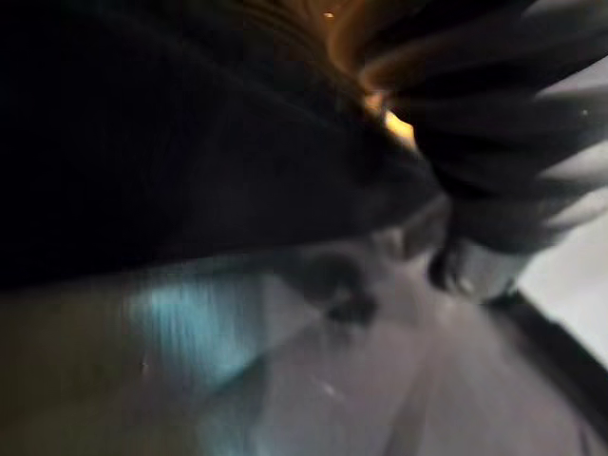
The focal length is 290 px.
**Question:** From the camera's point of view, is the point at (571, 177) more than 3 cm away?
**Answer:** yes

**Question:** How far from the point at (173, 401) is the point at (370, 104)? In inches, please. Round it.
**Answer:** roughly 3 in

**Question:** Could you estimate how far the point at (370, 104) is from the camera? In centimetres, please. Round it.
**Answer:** roughly 7 cm

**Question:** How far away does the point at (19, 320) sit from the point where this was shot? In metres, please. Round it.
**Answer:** roughly 0.06 m

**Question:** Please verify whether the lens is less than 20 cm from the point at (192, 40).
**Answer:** yes

